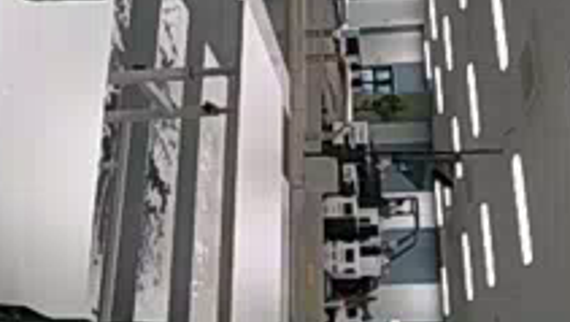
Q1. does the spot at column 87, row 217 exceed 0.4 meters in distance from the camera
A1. yes

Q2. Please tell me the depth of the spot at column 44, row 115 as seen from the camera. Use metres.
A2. Maybe 0.60 meters.

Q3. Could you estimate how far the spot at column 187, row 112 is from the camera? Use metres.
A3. Looks like 1.97 meters.

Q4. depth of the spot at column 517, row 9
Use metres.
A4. The spot at column 517, row 9 sits about 6.08 meters away.

